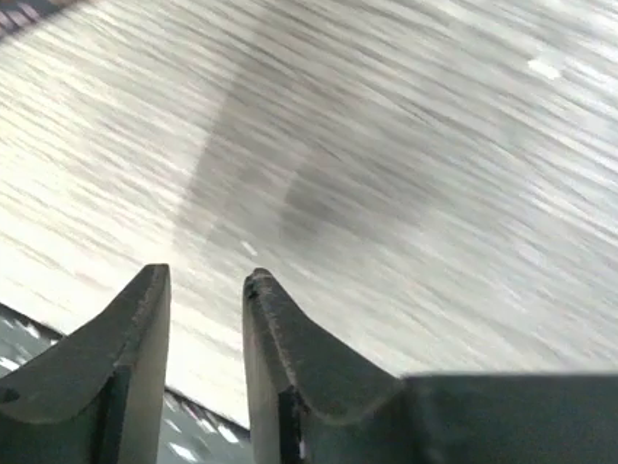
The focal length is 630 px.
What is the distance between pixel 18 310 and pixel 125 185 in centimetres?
6.0

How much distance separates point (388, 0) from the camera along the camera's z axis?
129 millimetres

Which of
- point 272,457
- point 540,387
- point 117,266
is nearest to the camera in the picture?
point 540,387

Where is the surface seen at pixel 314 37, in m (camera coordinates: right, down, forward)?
(0.001, -0.041, 0.134)

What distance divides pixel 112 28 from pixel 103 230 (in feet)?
0.18

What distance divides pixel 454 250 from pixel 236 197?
0.05 meters

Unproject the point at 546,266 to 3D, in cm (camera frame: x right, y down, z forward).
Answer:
(5.4, 0.8, 15.5)

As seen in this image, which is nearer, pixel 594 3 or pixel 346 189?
pixel 594 3

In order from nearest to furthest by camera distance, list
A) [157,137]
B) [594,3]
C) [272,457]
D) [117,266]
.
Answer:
[272,457] → [594,3] → [157,137] → [117,266]

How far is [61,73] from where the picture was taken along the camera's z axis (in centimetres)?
14.3

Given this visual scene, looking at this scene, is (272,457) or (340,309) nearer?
(272,457)

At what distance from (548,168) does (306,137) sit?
0.172 feet

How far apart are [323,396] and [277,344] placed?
0.02 m

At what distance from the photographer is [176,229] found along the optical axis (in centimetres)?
16.1

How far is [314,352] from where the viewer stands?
0.306 feet

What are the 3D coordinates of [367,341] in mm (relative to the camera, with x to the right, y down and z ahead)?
(15, 29, 172)

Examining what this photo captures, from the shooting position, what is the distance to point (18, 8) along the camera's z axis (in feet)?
0.43

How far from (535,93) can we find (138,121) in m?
0.09

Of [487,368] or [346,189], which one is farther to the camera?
[487,368]

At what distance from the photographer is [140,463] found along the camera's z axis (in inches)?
3.87

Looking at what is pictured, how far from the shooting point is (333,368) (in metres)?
0.09

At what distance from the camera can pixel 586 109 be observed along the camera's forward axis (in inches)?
5.37

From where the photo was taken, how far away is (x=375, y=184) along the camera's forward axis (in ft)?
0.49
